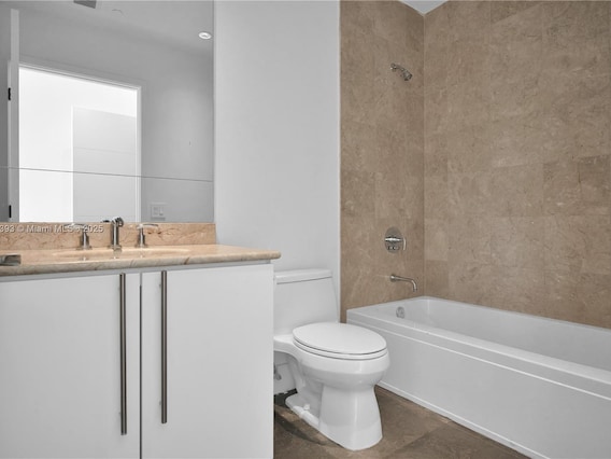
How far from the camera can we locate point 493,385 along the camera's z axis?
1757 mm

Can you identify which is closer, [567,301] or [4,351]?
[4,351]

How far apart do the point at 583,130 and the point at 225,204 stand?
1.96m

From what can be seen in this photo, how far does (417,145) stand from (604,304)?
1.51 meters

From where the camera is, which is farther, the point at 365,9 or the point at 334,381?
the point at 365,9

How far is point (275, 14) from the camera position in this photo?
86.3 inches

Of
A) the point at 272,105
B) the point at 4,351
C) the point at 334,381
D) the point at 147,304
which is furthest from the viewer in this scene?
the point at 272,105

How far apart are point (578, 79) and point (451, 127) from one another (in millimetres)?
784

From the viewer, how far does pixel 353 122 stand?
2499 mm

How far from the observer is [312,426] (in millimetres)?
1892

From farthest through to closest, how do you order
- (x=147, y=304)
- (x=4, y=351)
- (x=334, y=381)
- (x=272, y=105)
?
(x=272, y=105) → (x=334, y=381) → (x=147, y=304) → (x=4, y=351)

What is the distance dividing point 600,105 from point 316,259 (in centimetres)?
173

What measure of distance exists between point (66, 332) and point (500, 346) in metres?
1.74

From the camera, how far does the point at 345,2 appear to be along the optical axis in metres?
2.46

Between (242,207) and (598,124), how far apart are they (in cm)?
192

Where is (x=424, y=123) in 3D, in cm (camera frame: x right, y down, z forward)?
(89, -79, 294)

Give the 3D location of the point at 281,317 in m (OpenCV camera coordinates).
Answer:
(-0.12, 0.45, 2.04)

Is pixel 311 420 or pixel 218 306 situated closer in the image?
pixel 218 306

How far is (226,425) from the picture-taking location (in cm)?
138

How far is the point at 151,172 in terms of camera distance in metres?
1.83

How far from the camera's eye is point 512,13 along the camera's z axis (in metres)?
2.42

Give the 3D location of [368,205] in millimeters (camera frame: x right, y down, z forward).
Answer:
(412, -159, 2574)

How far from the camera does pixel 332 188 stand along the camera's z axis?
2418 millimetres
